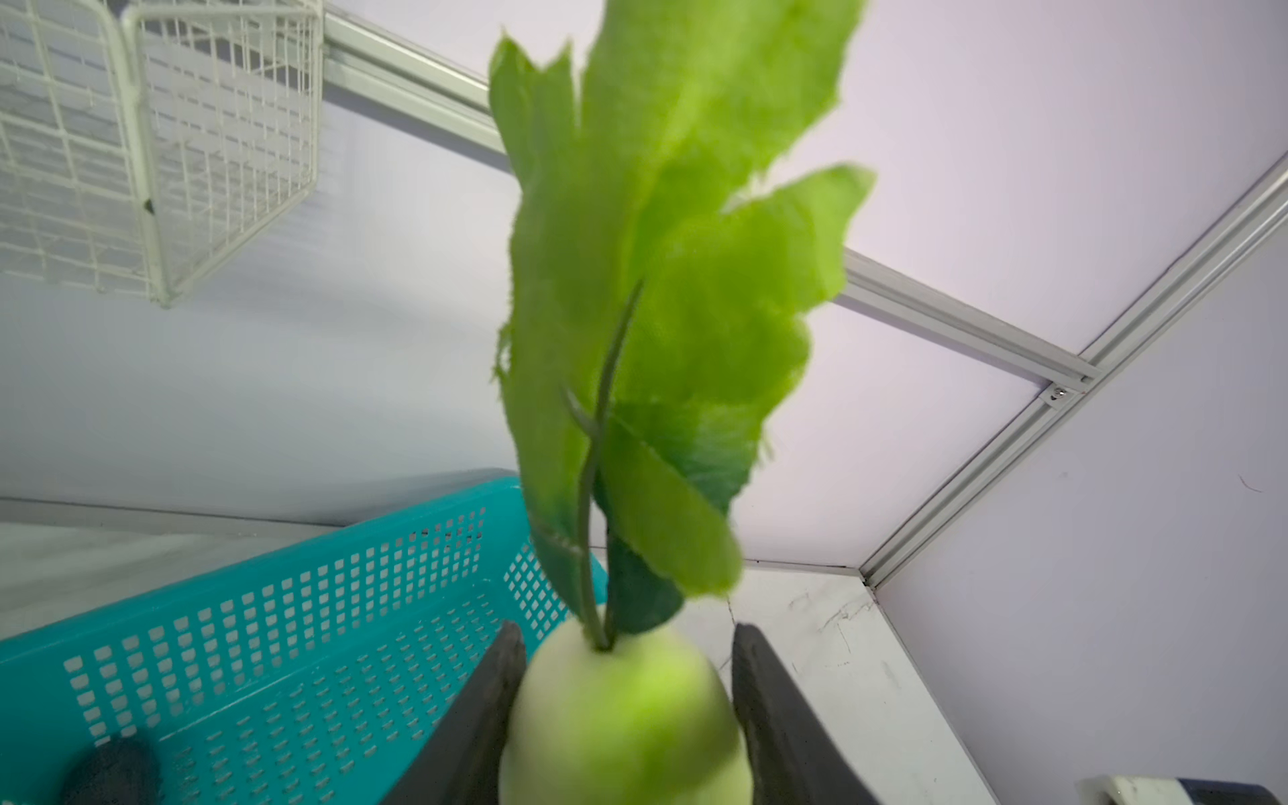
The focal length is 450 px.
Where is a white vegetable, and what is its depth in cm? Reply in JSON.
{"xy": [621, 725], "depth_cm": 7.1}
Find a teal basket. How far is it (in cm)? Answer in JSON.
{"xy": [279, 628], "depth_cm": 32.4}
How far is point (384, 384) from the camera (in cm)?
38.6
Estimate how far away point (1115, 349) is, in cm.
52.5
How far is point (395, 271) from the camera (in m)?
0.335
